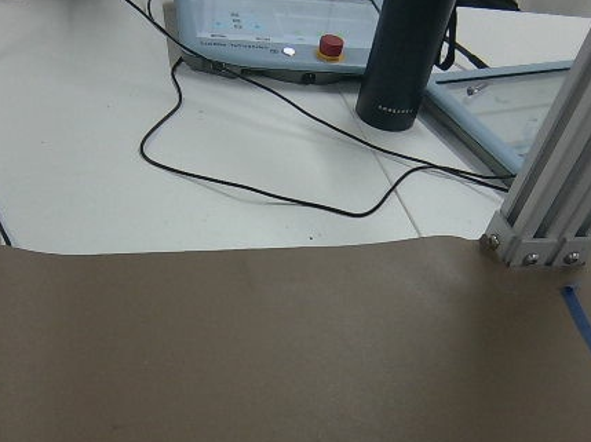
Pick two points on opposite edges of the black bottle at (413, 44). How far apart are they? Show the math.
Real size ≈ 7.0 cm
Edge pixels: (375, 34), (439, 51)
Size in the image = √((439 - 375)² + (51 - 34)²) = 66 px
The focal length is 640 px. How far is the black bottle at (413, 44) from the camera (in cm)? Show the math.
Depth = focal length · real size / size in the image = 640 · 7.0 / 66 = 67.9 cm
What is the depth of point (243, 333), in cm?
34.6
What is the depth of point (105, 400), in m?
0.30
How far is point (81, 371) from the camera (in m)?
0.31
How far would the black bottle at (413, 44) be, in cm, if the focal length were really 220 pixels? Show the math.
Depth = focal length · real size / size in the image = 220 · 7.0 / 66 = 23.3 cm
